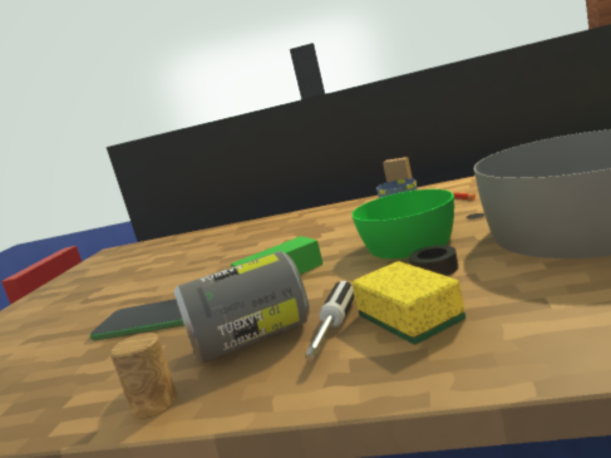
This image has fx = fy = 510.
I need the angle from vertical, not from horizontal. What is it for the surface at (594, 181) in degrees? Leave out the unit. 1
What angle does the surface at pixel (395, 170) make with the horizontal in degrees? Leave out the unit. 90
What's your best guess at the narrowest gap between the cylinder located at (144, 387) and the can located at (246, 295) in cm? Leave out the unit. 2.5
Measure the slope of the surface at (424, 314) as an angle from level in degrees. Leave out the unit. 90
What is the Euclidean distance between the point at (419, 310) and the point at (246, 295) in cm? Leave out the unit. 15.0
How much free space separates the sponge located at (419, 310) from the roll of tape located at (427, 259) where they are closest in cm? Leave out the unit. 3.6
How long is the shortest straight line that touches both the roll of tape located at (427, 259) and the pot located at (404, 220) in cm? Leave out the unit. 2.3
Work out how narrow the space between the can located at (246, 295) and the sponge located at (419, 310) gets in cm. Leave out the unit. 4.4
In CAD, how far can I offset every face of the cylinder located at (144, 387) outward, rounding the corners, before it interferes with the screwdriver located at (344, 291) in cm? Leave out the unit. 11.0
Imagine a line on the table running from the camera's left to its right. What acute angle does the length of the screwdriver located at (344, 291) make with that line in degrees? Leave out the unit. 72
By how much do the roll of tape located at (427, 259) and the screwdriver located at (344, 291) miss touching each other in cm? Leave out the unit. 7.1
